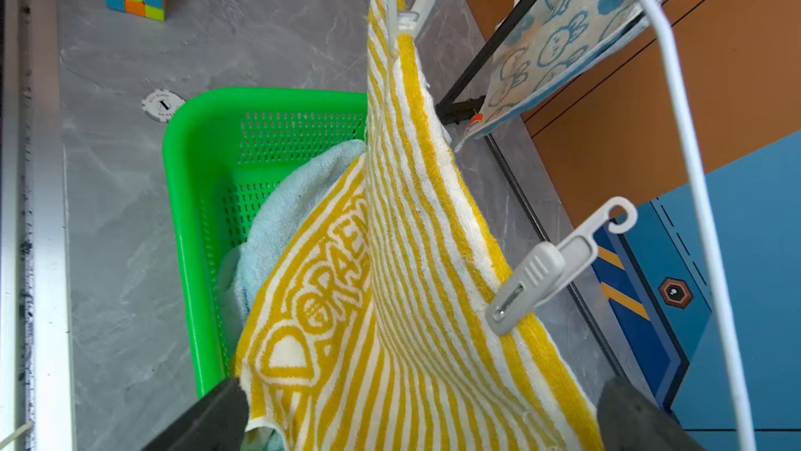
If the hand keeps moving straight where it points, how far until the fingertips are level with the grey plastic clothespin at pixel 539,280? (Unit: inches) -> 2.3 inches
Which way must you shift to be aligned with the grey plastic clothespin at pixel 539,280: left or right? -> right
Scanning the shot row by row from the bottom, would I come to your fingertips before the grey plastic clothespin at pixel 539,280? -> yes
